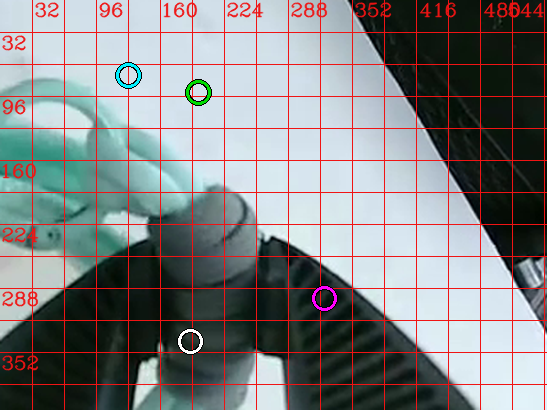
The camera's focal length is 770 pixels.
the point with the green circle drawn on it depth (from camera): 401 millimeters.
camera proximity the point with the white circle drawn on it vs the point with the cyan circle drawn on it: The point with the white circle drawn on it.
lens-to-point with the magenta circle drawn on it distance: 119 millimeters.
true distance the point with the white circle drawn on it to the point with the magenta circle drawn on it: 27 millimeters.
